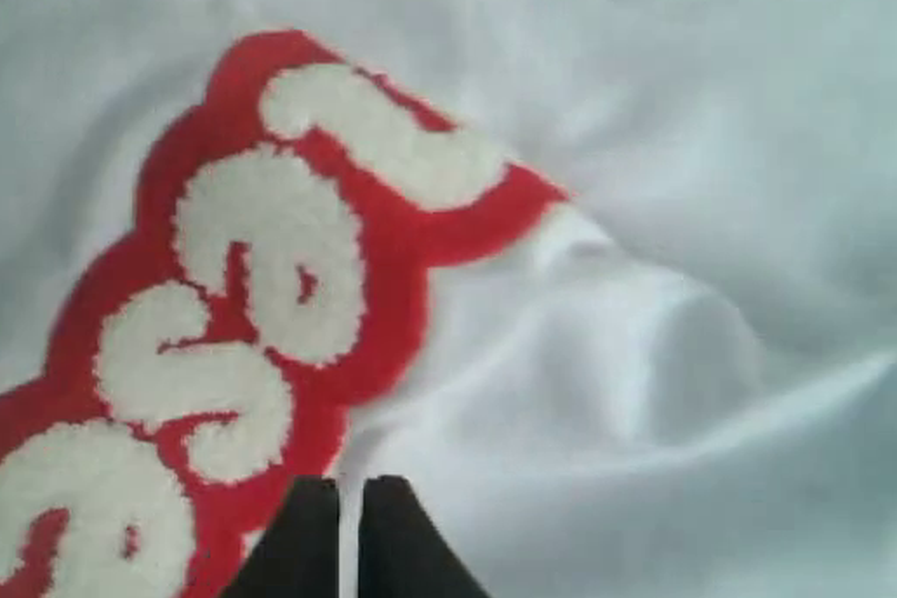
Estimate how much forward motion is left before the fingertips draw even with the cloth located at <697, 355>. Roughly 2.5 inches.
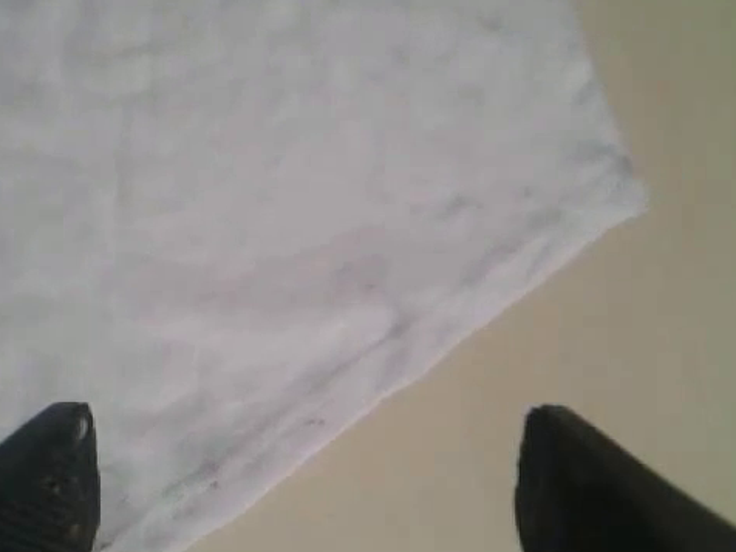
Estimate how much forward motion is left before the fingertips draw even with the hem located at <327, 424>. Roughly 5.4 inches.
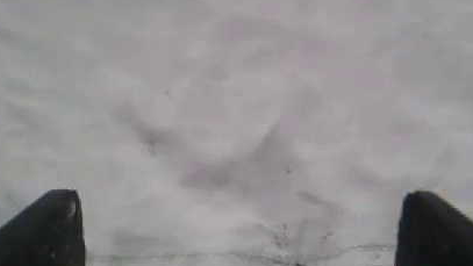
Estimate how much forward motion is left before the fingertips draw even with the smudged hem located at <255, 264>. Roughly 2.5 inches.
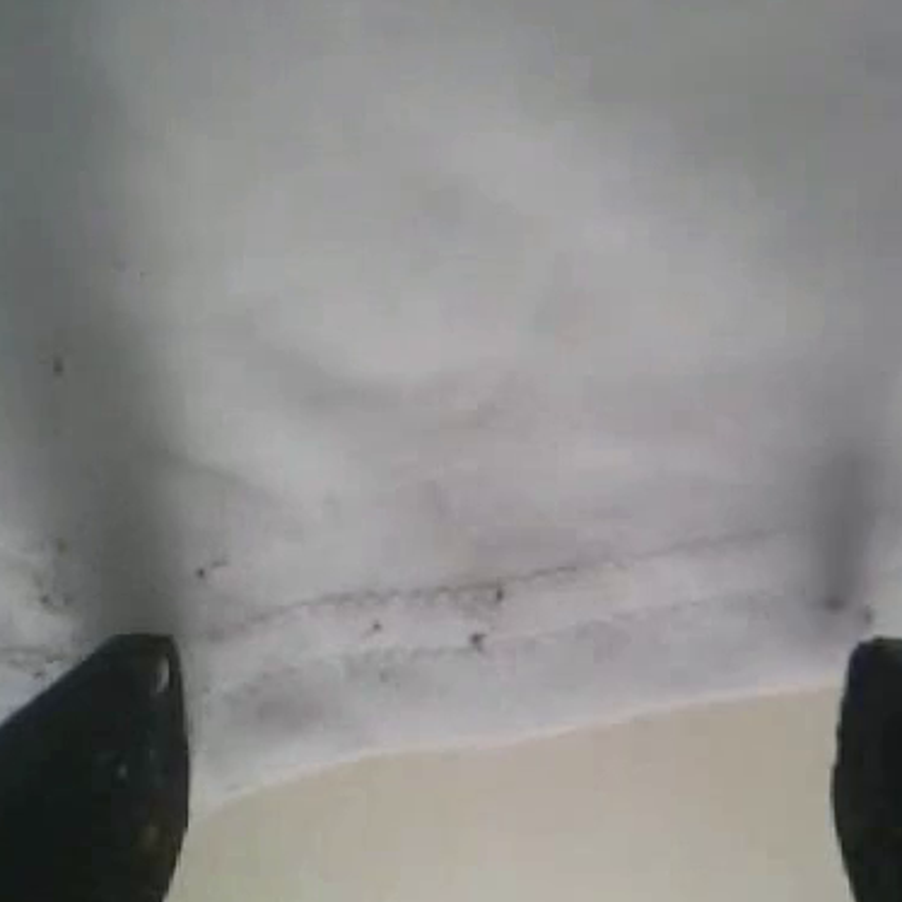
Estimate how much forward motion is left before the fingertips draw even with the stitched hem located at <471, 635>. Roughly 0.8 inches.
